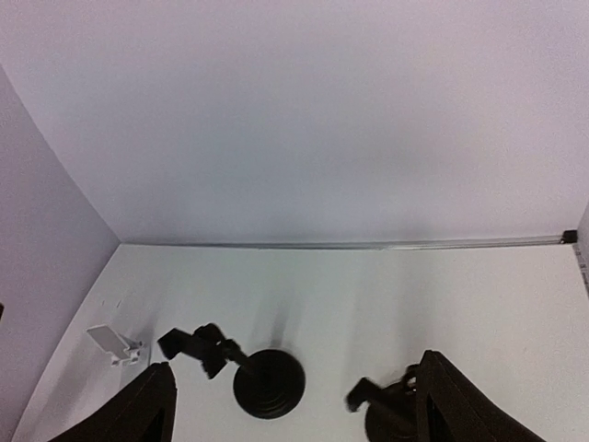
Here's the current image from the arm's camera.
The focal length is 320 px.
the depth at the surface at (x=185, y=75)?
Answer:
0.444 metres
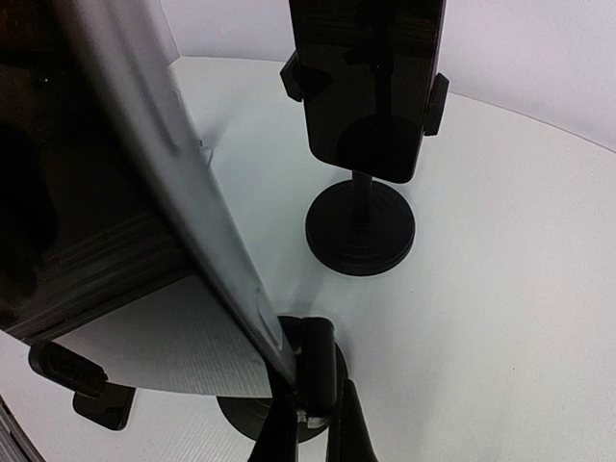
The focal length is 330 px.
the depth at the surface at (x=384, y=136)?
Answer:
0.177 metres
